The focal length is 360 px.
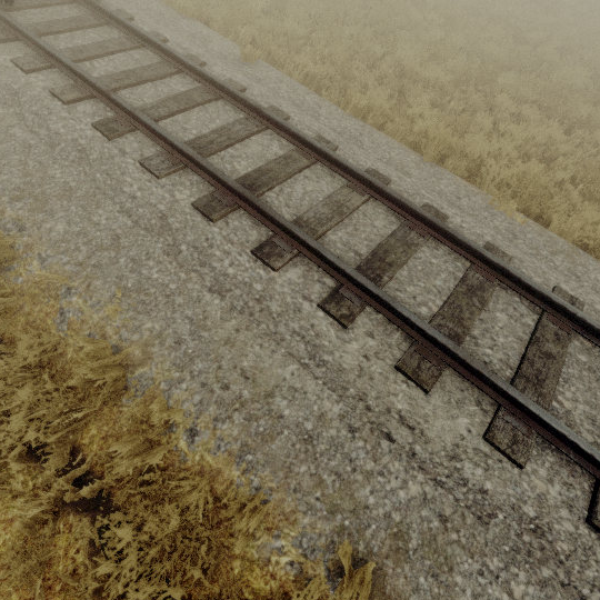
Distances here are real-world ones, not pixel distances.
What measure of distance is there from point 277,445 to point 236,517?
1.99 ft

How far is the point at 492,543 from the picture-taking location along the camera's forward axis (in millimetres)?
2927

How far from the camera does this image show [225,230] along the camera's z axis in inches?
164

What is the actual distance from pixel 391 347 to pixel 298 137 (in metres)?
3.37

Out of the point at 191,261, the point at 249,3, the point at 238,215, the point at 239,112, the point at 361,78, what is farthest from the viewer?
the point at 249,3

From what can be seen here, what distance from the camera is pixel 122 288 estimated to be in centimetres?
370

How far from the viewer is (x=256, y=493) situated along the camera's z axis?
300cm

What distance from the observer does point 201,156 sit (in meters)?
4.75

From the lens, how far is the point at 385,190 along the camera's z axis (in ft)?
15.4

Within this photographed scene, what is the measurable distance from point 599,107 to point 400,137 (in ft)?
19.2

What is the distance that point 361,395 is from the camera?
3.38 metres

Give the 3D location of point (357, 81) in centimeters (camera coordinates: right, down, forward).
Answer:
(123, -469, 751)

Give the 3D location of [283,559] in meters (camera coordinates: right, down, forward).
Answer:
(-0.13, 2.07, 2.89)

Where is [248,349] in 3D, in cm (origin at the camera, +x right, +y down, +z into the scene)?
(-51, 49, 354)

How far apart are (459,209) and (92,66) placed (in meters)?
6.18

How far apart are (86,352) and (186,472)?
1.37m

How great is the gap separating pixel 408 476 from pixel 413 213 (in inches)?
124

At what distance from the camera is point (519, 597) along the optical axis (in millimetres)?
2752

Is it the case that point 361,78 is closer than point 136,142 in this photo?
No

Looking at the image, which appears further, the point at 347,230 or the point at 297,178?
the point at 297,178

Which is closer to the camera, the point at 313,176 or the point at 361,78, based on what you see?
the point at 313,176

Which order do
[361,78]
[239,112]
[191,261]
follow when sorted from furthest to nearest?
[361,78] > [239,112] > [191,261]

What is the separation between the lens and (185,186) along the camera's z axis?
4.46m
